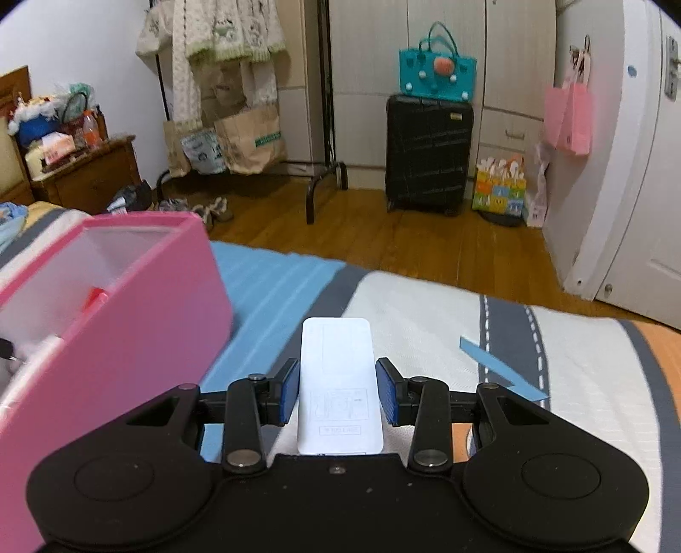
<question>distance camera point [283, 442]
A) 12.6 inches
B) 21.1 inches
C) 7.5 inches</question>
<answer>C) 7.5 inches</answer>
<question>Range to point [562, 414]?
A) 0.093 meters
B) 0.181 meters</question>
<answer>B) 0.181 meters</answer>
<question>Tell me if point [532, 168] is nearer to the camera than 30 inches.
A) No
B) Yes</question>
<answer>A) No</answer>
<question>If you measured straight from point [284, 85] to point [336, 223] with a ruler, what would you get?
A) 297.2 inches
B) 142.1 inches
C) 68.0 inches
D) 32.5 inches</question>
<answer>D) 32.5 inches</answer>
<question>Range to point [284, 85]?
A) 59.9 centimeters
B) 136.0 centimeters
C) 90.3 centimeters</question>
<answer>B) 136.0 centimeters</answer>
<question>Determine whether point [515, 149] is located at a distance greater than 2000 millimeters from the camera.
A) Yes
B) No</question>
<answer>B) No</answer>
